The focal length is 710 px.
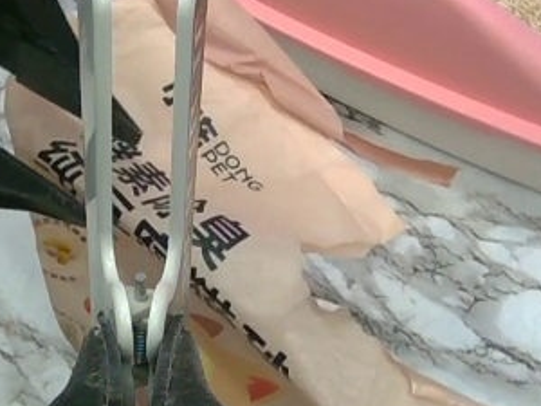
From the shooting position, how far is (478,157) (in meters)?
0.492

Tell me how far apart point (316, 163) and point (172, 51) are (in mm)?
85

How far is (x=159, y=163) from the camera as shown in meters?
0.319

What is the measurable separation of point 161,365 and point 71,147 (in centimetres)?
21.5

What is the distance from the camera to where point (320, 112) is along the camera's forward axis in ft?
1.108

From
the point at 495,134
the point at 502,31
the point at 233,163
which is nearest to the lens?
the point at 233,163

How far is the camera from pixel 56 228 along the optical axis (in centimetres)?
33.9

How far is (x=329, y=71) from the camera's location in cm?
49.3

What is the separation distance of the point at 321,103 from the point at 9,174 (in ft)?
0.496

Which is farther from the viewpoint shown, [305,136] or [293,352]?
[305,136]

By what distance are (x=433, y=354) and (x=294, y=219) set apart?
0.622ft

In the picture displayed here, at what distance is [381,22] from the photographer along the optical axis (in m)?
0.432

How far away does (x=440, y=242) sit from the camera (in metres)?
0.485

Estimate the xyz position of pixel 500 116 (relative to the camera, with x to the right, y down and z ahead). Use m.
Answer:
(0.130, -0.049, 0.431)

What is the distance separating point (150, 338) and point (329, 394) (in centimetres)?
14.5

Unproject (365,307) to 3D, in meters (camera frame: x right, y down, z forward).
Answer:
(0.060, 0.068, 0.464)

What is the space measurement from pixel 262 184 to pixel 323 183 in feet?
0.092

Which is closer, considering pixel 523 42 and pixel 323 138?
pixel 323 138

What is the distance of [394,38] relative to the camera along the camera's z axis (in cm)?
43.5

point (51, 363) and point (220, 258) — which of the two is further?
point (51, 363)

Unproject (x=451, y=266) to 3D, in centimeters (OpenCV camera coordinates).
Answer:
(11.6, 4.2, 47.7)

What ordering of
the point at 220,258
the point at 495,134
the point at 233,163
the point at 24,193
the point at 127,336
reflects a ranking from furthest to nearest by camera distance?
the point at 495,134
the point at 233,163
the point at 220,258
the point at 24,193
the point at 127,336

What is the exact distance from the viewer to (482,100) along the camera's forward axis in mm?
434
